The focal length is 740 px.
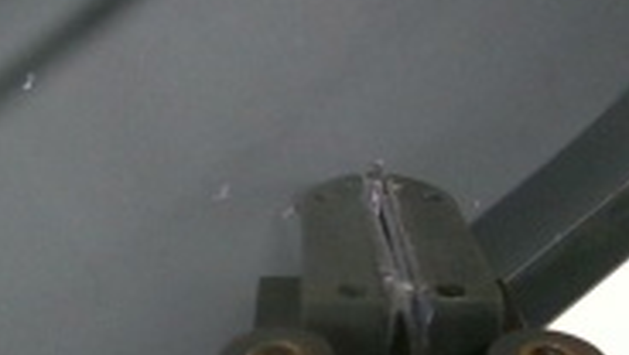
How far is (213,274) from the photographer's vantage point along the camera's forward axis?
0.165m

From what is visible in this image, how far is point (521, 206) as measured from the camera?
0.574ft

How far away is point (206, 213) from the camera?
16.5cm

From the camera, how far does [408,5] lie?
173mm

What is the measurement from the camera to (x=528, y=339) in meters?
0.076

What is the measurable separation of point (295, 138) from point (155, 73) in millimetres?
34

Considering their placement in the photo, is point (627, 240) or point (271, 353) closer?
point (271, 353)

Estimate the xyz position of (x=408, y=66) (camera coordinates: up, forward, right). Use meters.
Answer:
(0.026, 0.172, 0.022)

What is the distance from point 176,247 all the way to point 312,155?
3.7 centimetres

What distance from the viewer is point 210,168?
165mm

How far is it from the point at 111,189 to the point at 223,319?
0.038 metres

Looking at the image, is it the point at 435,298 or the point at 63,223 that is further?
the point at 63,223

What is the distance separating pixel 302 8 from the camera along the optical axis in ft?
0.556

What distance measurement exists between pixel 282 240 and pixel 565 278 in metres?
0.063

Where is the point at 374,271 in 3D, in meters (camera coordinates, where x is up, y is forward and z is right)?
(-0.011, 0.089, 0.007)

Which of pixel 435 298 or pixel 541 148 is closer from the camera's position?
pixel 435 298

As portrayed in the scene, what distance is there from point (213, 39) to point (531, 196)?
3.23 inches

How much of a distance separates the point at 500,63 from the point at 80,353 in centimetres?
11.6

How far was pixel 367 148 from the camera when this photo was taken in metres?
0.171

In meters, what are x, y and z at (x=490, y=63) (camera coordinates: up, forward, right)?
(0.027, 0.175, 0.041)

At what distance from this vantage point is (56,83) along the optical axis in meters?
0.161
